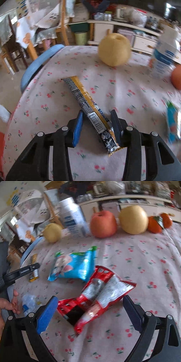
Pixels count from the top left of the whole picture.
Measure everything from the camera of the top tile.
[request] What distance separates the cherry-print tablecloth @ (67, 66) from point (162, 131)?
[reply] Looks like 25.7 centimetres.
[request] Please report the distance between the lens and the cherry-print tablecloth @ (67, 66).
[reply] Roughly 21.0 centimetres.
[request] Taking 56 centimetres as the threshold, is the cluttered white sideboard @ (126, 30) beyond it from the camera?
[reply] yes
